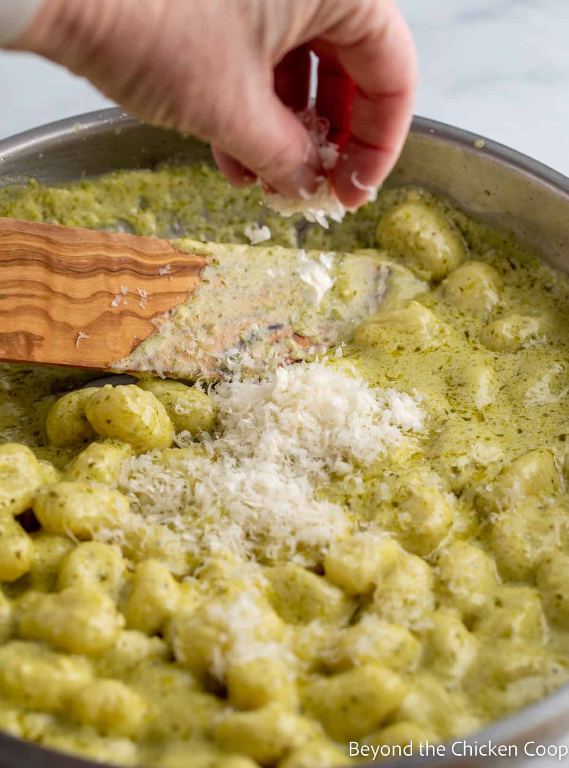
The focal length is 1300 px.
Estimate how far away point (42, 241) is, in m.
0.40
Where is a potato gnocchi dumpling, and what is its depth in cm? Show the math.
Pixel: (421, 240)
Opposite edges: (383, 216), (460, 262)
Span in the image = √((460 - 383)² + (262 - 216)²) = 90 px
Physical span ≈ 3.0 cm
Distance from the camera = focal length · physical span / span in the image = 1300 · 3.0 / 90 = 43.3 cm
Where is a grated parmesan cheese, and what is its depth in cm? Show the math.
Pixel: (271, 464)
Opposite edges: (149, 521), (416, 397)
Span in the image = √((416 - 149)² + (521 - 397)²) = 294 px
Physical span ≈ 8.0 cm
Distance from the camera = focal length · physical span / span in the image = 1300 · 8.0 / 294 = 35.4 cm
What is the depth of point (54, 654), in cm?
30.0
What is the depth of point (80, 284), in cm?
39.7
